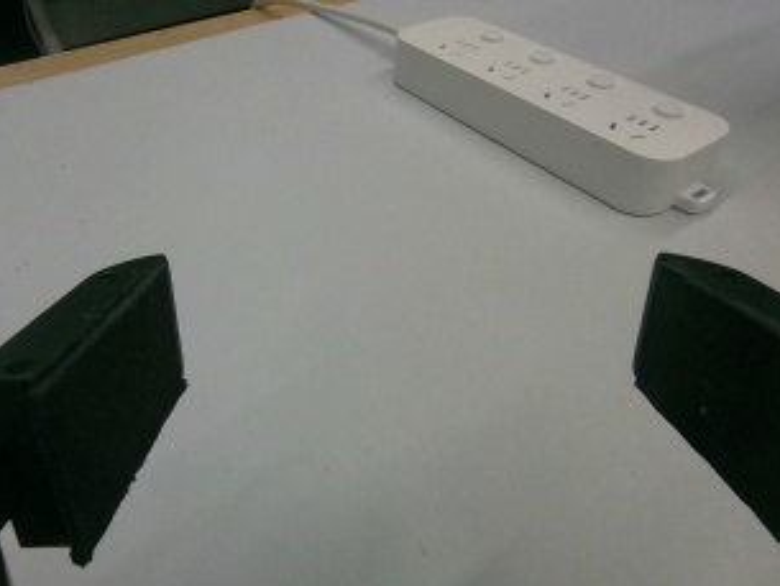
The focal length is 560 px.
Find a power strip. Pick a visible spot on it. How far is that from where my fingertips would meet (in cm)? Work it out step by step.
Where the fingertips would meet: at (420, 317), depth ≈ 11.2 cm
Power strip: at (607, 131), depth ≈ 27.2 cm
Forward = object depth − fingertip depth = 27.2 − 11.2 = 16.0 cm
Right of the fingertips ≈ 10.6 cm
Down from the fingertips ≈ -8.8 cm
Straight-line distance = √(forward² + right² + down²) = √(16.0² + 10.6² + (-8.8)²) = 21.1 cm
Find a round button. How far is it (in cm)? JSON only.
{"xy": [666, 108], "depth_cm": 28.7}
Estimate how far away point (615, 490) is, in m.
0.172
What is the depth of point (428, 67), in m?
0.347
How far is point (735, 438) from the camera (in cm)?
7.9
